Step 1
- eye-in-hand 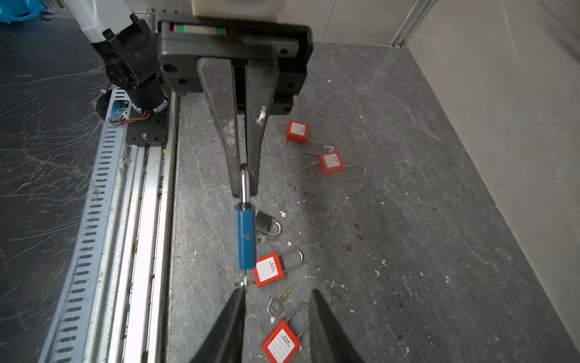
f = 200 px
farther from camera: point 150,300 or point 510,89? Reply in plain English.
Comparing how far point 150,300 and point 510,89 are from the camera, the farther is point 510,89.
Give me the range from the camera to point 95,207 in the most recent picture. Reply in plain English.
The z-distance from the camera to point 95,207 in the most recent picture is 34.0cm.
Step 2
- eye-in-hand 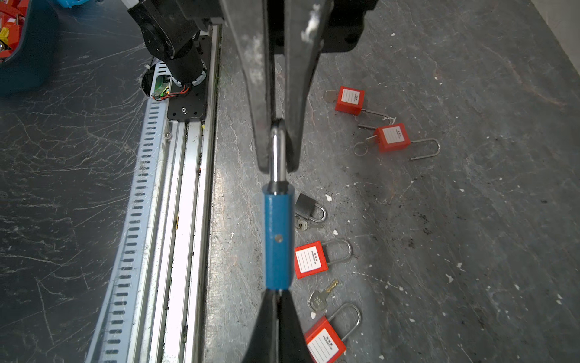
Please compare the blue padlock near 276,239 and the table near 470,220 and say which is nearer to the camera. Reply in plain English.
Of the blue padlock near 276,239 and the table near 470,220, the lower depth value goes to the blue padlock.
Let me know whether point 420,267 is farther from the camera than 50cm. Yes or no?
No.
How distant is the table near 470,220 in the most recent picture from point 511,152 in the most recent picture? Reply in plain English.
The vector from point 511,152 in the most recent picture to the table near 470,220 in the most recent picture has a length of 14.7cm.
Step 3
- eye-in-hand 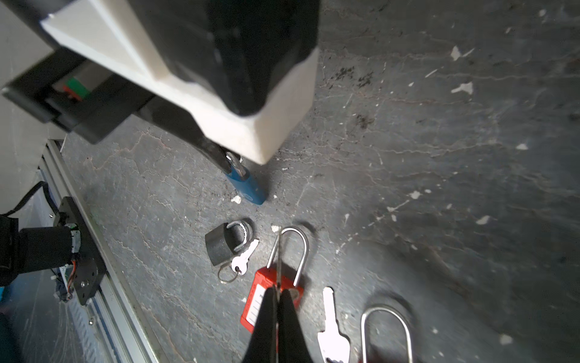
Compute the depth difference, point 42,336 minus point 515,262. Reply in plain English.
Measured from the camera, point 42,336 sits behind point 515,262 by 27.1cm.
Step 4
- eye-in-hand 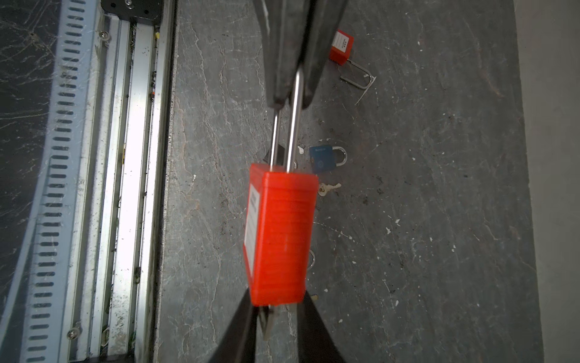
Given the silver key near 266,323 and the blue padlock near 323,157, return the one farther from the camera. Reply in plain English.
Comparing the blue padlock near 323,157 and the silver key near 266,323, the more distant object is the blue padlock.
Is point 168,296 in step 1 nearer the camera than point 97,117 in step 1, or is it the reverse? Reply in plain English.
Looking at point 168,296 in step 1 and point 97,117 in step 1, the camera sits closer to point 168,296 in step 1.
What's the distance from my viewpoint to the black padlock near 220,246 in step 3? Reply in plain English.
The black padlock near 220,246 in step 3 appears at a camera distance of 19.9cm.
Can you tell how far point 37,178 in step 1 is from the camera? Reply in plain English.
In camera coordinates, point 37,178 in step 1 has a depth of 34.4cm.
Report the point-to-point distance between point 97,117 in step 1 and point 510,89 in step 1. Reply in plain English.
Point 97,117 in step 1 and point 510,89 in step 1 sit about 88.4cm from each other.
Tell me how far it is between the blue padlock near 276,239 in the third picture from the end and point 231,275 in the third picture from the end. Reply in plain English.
Between the blue padlock near 276,239 in the third picture from the end and point 231,275 in the third picture from the end, the distance is 25.9cm.
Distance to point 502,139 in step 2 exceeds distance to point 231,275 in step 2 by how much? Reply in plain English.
Subtracting the depth of point 231,275 in step 2 from that of point 502,139 in step 2 gives 5.4cm.
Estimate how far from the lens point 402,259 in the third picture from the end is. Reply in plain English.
The scene depth at point 402,259 in the third picture from the end is 30.2cm.
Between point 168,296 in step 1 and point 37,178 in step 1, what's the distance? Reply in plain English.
The vector from point 168,296 in step 1 to point 37,178 in step 1 has a length of 29.4cm.
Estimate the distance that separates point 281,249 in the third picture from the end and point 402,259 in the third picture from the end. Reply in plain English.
The actual distance between point 281,249 in the third picture from the end and point 402,259 in the third picture from the end is close to 30.1cm.
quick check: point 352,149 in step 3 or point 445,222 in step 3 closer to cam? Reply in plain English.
Of point 352,149 in step 3 and point 445,222 in step 3, the shallower in depth is point 445,222 in step 3.
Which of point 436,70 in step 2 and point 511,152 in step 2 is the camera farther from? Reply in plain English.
As for point 436,70 in step 2 and point 511,152 in step 2, the farther away is point 436,70 in step 2.
